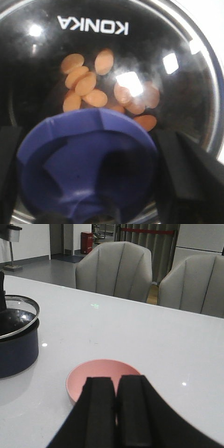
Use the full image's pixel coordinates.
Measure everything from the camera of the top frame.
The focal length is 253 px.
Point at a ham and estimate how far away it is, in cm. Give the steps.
Location: (86, 85)
Opposite edges: (76, 93), (96, 75)
Size in pixels = sqrt((96 - 76)^2 + (93 - 75)^2) = 27 px
Physical size: about 2.5 cm
Depth = focal length * physical size / size in pixels = 253 * 2.5 / 27 = 23.4 cm
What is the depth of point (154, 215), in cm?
16.9
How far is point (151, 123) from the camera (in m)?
0.249
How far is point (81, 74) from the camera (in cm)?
24.3
